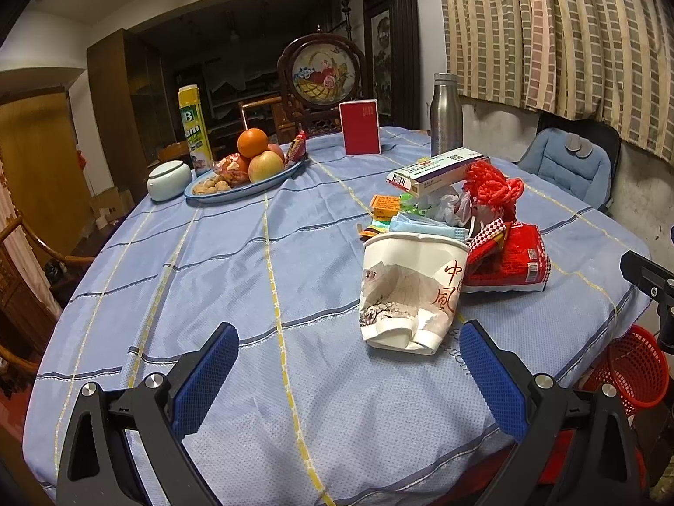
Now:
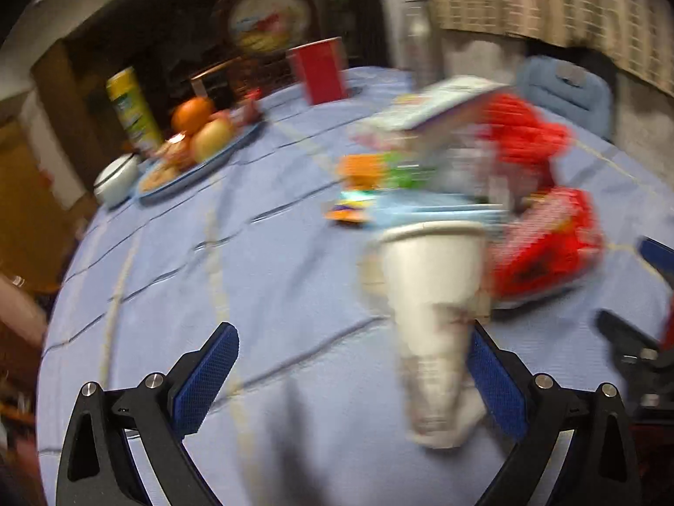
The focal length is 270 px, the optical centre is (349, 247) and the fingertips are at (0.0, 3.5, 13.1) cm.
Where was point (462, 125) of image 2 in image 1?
[458, 181]
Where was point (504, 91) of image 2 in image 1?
[483, 159]
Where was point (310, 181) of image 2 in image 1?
[348, 211]
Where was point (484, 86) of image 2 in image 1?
[471, 156]
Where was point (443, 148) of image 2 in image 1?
[442, 194]
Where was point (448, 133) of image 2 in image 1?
[447, 185]
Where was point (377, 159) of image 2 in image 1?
[397, 198]
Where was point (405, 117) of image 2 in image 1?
[414, 171]
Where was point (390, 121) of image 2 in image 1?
[404, 173]
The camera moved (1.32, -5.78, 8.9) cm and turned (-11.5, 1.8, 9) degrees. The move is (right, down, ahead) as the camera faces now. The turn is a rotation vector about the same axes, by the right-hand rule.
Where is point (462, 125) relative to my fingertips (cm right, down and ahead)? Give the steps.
Same point in image 1: (458, 181)
Lens distortion: too large to triangulate
Estimated depth ~ 14.0 cm
Right of the camera ~ 6.8 cm
Down from the camera ~ -7.3 cm
Offset = (right, down, depth) - fingertips = (6.8, -7.3, 14.0) - (0.0, 3.5, 13.1) = (6.8, -10.8, 0.9) cm
Between the fingers? no
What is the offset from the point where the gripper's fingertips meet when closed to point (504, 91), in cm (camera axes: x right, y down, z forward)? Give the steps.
Same point in image 1: (483, 159)
Lens distortion: too large to triangulate
Estimated depth ~ 14.5 cm
Right of the camera ~ 11.1 cm
Down from the camera ~ -11.2 cm
Offset = (right, down, depth) - fingertips = (11.1, -11.2, 14.5) - (0.0, 3.5, 13.1) = (11.1, -14.7, 1.4) cm
Between the fingers? no
